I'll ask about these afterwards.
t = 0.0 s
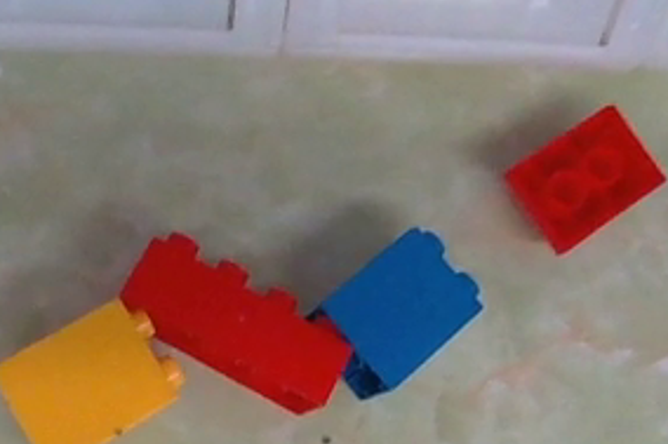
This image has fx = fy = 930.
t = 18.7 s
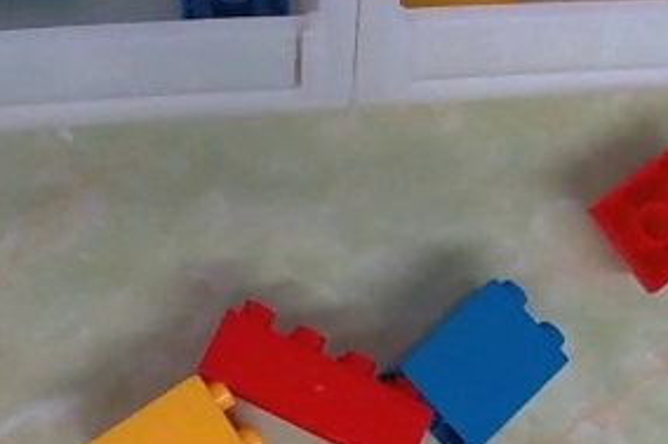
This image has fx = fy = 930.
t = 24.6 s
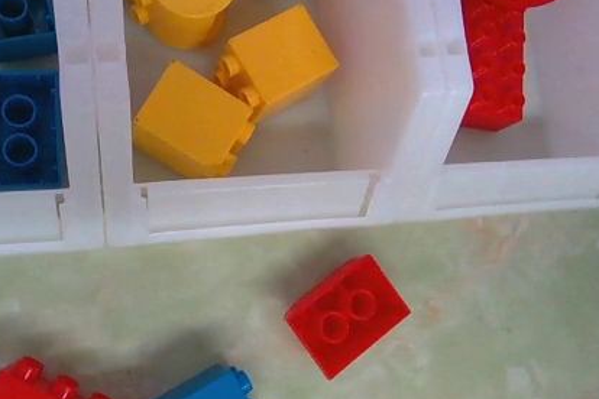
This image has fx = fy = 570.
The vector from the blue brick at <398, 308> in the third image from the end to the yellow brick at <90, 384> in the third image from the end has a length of 8.8 centimeters.
